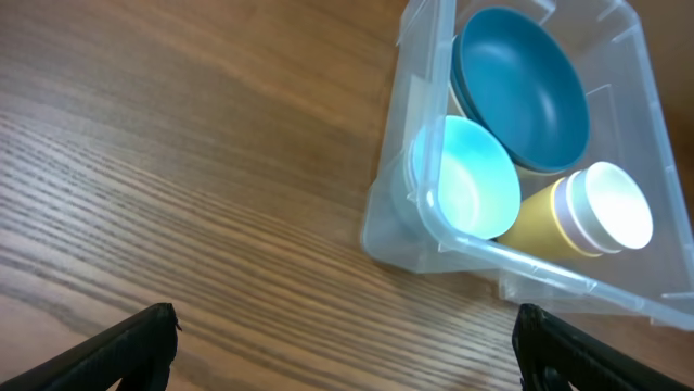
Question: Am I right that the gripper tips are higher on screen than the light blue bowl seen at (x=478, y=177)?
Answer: No.

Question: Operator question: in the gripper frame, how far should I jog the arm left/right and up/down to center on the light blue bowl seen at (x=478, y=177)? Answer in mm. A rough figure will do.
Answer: Move 136 mm to the right and 70 mm down.

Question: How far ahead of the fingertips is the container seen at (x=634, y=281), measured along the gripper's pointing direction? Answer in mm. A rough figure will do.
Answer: 190 mm or so.

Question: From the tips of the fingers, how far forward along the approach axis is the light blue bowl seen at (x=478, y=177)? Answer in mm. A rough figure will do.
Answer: Looks like 265 mm.

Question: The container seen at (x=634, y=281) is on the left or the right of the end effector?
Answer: Going by the photo, right.

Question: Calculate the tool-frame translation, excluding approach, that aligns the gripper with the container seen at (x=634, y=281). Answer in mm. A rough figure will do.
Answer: Aligning the claw with the container seen at (x=634, y=281) in the gripper's frame takes 272 mm to the right and 144 mm down.

